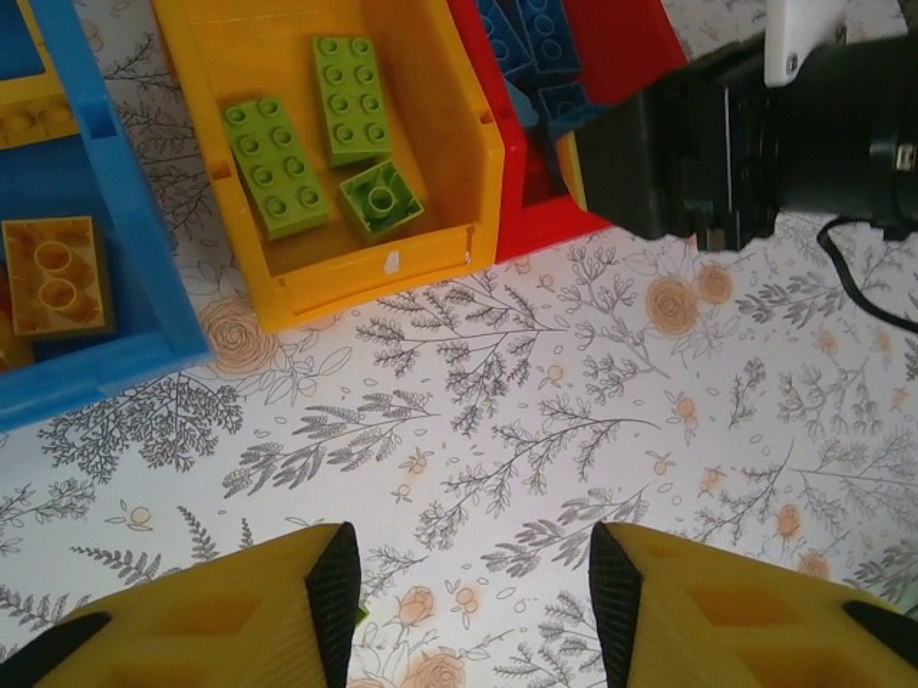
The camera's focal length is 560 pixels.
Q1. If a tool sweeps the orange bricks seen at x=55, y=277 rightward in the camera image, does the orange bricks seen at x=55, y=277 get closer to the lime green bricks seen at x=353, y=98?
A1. Yes.

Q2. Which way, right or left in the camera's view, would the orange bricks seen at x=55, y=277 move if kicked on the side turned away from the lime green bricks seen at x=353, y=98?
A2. Right.

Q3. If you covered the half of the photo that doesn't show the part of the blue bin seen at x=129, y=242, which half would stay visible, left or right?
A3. Left.

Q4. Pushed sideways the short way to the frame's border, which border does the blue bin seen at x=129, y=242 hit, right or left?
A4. Left.

